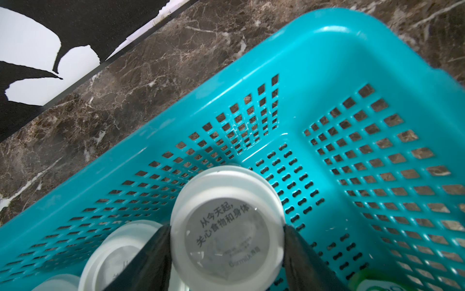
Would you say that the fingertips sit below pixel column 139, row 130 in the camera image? Yes.
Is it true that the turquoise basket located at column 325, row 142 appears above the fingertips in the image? Yes.
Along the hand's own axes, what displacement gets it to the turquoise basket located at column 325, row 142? Move the gripper 86 mm to the right, 22 mm up and 65 mm forward.
